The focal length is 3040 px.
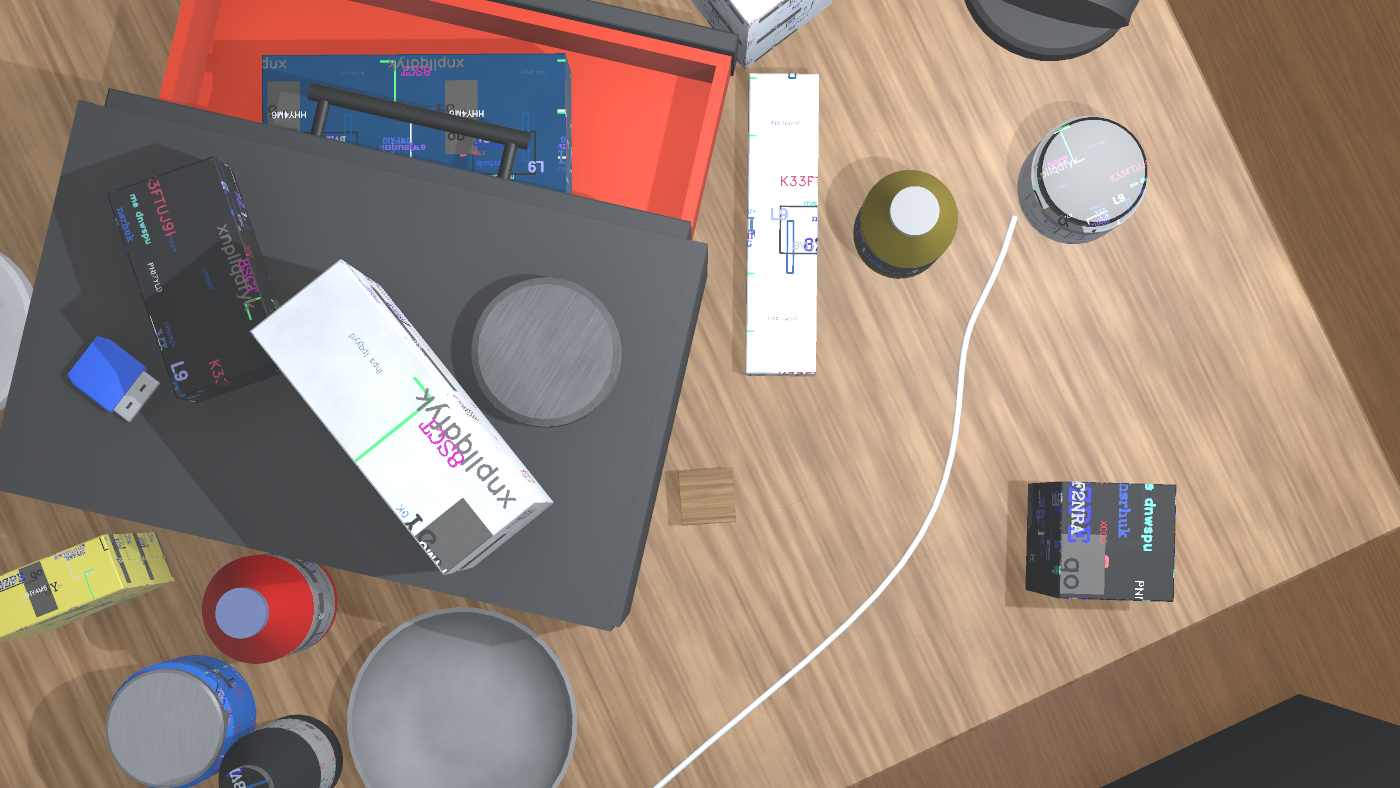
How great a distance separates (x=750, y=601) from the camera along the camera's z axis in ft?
6.572

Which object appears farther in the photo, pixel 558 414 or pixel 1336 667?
pixel 1336 667

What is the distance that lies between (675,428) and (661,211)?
5.64 inches

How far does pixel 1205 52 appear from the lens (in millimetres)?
2882

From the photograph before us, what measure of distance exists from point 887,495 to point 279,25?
0.507 metres

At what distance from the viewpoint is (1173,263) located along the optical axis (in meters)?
2.011

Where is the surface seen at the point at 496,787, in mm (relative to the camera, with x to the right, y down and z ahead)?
(-133, 257, 1990)

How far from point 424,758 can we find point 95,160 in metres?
0.470

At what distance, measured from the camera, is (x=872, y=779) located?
9.375 ft

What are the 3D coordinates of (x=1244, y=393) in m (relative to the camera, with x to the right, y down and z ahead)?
(0.359, 0.000, 2.008)

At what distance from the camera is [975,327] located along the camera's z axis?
2.010m

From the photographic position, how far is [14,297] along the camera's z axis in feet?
6.484

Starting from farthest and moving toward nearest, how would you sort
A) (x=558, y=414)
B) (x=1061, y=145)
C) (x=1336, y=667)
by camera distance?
(x=1336, y=667), (x=1061, y=145), (x=558, y=414)

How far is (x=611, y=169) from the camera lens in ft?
6.569

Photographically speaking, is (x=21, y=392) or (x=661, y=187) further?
(x=661, y=187)

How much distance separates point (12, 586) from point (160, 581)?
143 mm

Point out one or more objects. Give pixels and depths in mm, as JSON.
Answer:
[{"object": "box", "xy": [1101, 540], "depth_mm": 1816}]

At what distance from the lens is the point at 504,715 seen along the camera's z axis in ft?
6.551
